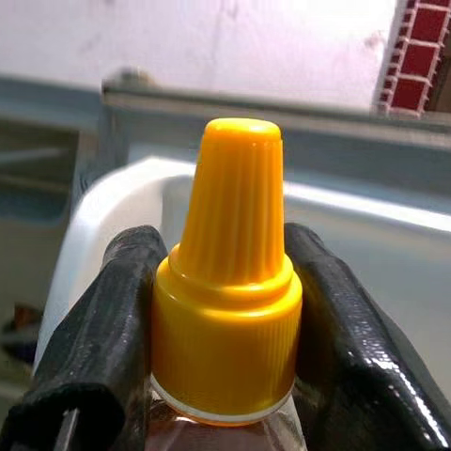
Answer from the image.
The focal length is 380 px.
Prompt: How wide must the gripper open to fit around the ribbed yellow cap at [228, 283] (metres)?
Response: 0.027 metres

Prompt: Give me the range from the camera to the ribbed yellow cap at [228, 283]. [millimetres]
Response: 63 millimetres

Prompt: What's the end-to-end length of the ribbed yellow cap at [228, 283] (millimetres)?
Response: 55 millimetres

